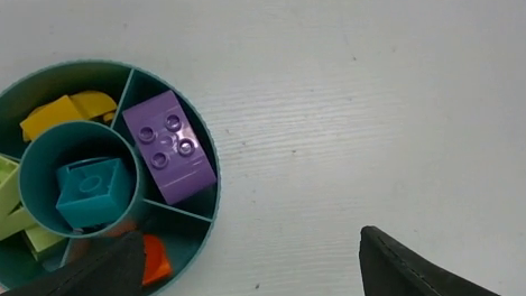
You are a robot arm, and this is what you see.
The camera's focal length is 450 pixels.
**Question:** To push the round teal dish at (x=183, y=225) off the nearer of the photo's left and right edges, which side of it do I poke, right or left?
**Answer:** Right

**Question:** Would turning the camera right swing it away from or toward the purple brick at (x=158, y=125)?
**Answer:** Away from

